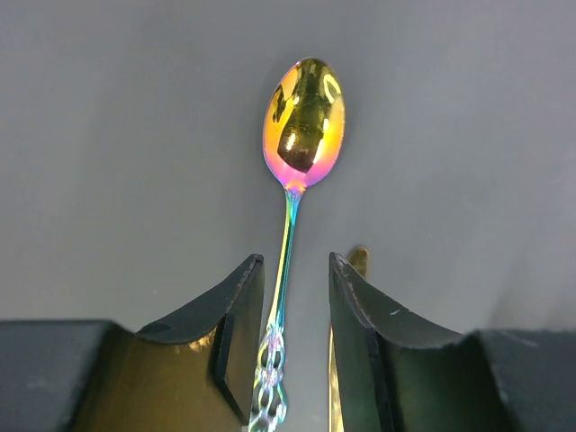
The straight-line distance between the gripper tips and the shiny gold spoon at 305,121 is 0.071 m.
